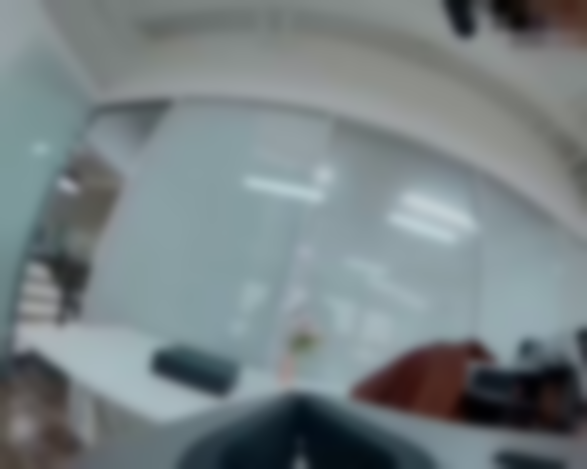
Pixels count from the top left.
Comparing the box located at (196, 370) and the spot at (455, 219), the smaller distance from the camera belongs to the box located at (196, 370).
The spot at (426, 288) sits 1077 mm from the camera.
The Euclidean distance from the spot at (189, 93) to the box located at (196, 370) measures 1868 mm.
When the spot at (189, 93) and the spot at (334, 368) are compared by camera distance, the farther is the spot at (189, 93).
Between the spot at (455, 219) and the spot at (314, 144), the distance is 1015 mm.
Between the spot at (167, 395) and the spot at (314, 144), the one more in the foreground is the spot at (167, 395).
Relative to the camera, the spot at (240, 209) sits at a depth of 1201 mm.
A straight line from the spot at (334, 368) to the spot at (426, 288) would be 672 mm long.
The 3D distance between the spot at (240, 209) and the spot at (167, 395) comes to 950 mm.
